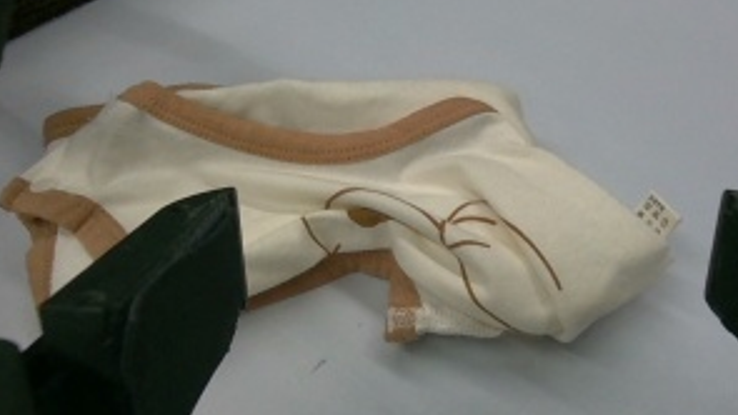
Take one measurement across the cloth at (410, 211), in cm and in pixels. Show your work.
Actual size: about 20.6 cm
Opposite edges: (11, 211), (629, 211)
Apparent size = 629 - 11 = 618 px
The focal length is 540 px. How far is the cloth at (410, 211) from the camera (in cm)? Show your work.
Depth = focal length * actual size / apparent size = 540 * 20.6 / 618 = 18.0 cm
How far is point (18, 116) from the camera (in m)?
0.269
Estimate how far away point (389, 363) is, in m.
0.179
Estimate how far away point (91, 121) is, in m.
0.207
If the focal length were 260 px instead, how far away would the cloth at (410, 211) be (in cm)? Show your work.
Depth = focal length * actual size / apparent size = 260 * 20.6 / 618 = 8.7 cm
